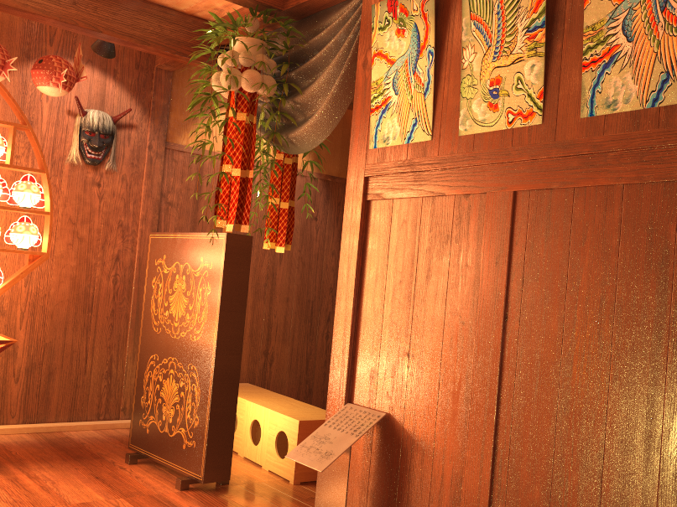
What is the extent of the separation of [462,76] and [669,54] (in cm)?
81

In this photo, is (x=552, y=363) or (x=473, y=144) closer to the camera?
(x=552, y=363)

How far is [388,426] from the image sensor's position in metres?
2.87

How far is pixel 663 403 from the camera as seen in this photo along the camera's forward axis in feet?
6.44

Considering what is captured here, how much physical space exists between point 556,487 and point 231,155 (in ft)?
7.60

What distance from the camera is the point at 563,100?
2313 millimetres

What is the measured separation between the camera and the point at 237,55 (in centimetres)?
374

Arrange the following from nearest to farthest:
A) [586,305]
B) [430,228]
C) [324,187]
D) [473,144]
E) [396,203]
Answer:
[586,305]
[473,144]
[430,228]
[396,203]
[324,187]

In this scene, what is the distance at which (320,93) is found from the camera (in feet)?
11.8

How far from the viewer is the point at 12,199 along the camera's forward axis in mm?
4166

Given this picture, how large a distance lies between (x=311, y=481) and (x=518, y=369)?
74.7 inches

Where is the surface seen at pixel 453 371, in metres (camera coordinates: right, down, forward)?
(0.41, 0.42, 2.62)

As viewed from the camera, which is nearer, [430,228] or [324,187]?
[430,228]

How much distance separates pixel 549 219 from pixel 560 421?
637 mm

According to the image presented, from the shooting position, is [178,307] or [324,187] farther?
[324,187]

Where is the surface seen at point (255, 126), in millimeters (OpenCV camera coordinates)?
(-421, -651, 3845)

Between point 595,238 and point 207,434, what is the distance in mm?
2160

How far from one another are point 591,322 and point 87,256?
3.60 m

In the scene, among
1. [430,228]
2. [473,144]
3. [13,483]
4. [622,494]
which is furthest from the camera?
[13,483]

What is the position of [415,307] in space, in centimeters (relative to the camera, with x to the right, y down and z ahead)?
(30, 21, 282)

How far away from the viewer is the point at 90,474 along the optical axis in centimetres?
378

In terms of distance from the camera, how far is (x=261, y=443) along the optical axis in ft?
13.7

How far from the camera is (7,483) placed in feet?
11.6
